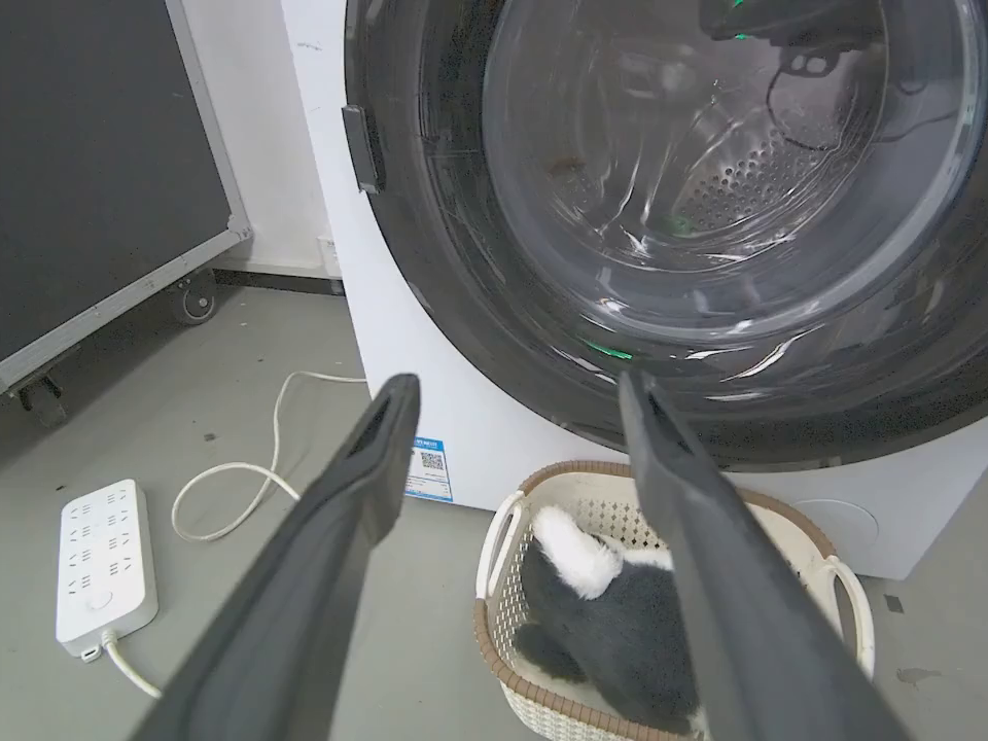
> Would a ruler show the white power strip at (105, 564) as wider than 0.07m? Reply YES or NO.
YES
> dist the handle at (507, 516) to the white power strip at (105, 564) (m)? Roughly is fine.
0.51m
